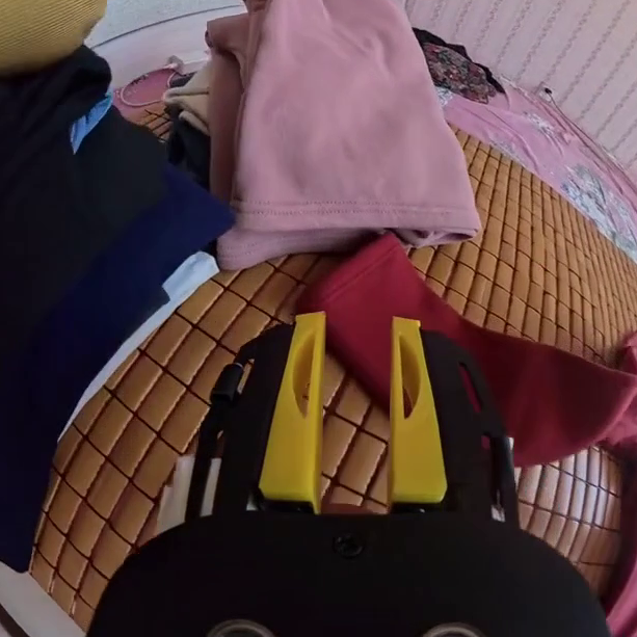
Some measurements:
**Question:** What's the distance between the point at (572, 513) and the point at (560, 208)? In m, please. No need to be exact.
**Answer:** I'd say 0.45 m.

**Question:** Which is further into the scene, the point at (425, 351) or the point at (572, 513)?
**Answer:** The point at (572, 513), I'd say.

**Question:** Give the depth of the point at (238, 118) relative to the camera. In m, please. No need to be exact.
**Answer:** It's 0.14 m away.

**Question:** Is the point at (346, 191) farther from the camera than the point at (560, 208), or is it the other way around?
**Answer:** The point at (560, 208) is deeper.

**Question:** Tell me how far it is between the point at (425, 351) and the point at (319, 177). In m, please. No need to be exact.
**Answer:** I get 0.12 m.

**Question:** Let me know the depth of the point at (337, 75). In m, please. No need to be exact.
**Answer:** It's 0.16 m away.

